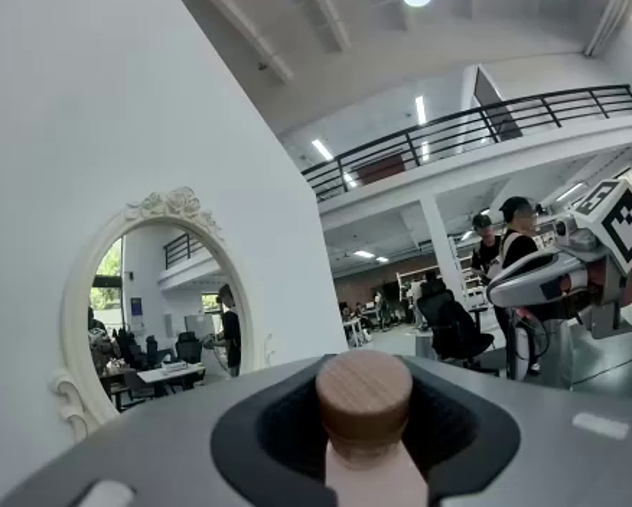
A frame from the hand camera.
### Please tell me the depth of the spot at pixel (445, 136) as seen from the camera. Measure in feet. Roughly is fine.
~10ft

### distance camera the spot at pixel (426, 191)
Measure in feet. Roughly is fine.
~9ft

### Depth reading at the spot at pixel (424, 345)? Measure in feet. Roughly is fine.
~9ft

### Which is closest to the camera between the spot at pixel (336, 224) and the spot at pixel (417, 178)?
the spot at pixel (417, 178)

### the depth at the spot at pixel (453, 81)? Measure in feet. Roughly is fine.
~11ft

